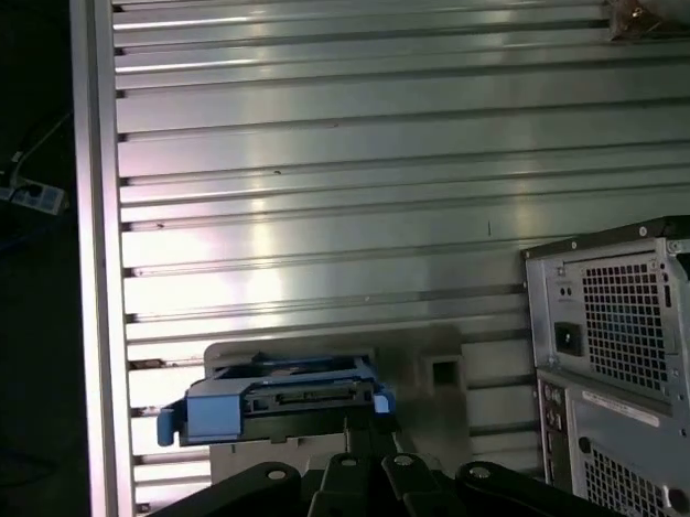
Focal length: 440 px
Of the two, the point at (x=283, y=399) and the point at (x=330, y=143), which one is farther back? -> point at (x=330, y=143)
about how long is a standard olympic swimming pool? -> 50 metres
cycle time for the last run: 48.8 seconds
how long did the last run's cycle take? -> 48.8 seconds
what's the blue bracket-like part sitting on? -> it's on a grey base piece that rests on the metal table.
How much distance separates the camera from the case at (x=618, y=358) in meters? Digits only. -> 0.282
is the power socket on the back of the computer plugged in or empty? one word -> empty
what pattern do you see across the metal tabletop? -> long parallel grooves
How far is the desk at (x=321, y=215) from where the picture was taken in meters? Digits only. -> 0.384
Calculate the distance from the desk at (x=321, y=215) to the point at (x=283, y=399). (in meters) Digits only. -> 0.197
